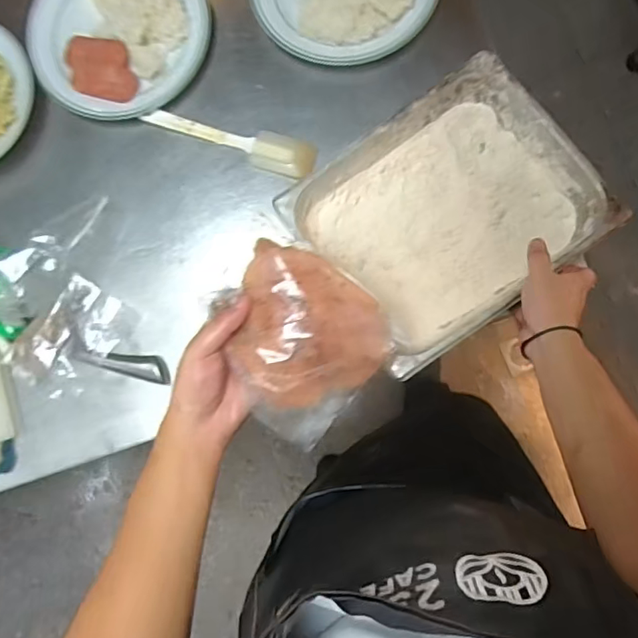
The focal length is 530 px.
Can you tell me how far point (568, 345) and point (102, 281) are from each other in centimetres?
55.1

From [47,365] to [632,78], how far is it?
1621 millimetres

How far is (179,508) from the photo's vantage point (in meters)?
0.437

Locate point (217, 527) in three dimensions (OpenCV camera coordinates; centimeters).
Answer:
(-28.5, 58.8, 148.6)

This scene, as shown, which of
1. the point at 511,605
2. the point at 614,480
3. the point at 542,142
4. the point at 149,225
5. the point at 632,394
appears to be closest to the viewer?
the point at 511,605

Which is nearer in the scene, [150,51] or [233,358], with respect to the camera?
[233,358]

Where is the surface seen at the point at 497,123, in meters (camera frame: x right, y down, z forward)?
(0.232, -0.254, 0.686)

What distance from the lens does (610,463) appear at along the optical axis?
43.9cm

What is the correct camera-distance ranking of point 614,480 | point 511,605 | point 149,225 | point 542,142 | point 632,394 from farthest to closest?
1. point 632,394
2. point 149,225
3. point 542,142
4. point 614,480
5. point 511,605

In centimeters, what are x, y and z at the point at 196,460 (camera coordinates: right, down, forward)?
(-10.5, 12.1, 45.3)

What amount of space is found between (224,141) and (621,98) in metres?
1.287

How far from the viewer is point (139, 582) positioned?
40.4 cm

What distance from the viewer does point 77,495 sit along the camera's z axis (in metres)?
1.578

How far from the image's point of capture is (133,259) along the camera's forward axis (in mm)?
692

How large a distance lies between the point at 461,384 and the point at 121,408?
1.009 meters

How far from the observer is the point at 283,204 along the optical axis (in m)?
0.626

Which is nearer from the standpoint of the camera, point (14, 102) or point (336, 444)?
point (14, 102)

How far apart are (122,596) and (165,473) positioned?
93 mm

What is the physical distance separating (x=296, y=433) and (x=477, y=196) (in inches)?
14.81

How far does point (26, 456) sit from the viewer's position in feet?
2.282

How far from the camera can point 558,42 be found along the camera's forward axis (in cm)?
147.9

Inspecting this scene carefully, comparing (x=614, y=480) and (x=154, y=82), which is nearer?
(x=614, y=480)

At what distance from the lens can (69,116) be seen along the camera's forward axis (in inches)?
27.85
